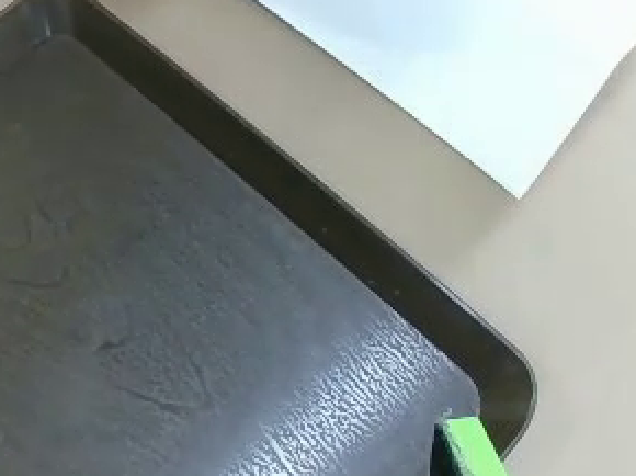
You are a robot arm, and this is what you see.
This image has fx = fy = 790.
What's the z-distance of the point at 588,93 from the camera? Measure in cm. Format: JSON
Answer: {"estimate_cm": 49.6}
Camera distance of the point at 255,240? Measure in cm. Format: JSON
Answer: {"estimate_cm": 41.5}
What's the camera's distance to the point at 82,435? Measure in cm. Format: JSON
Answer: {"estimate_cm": 36.4}
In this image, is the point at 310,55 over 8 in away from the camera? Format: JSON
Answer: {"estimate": true}
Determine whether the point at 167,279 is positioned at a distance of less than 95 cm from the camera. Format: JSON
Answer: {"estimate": true}
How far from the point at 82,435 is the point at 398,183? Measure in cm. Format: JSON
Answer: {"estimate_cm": 22.1}
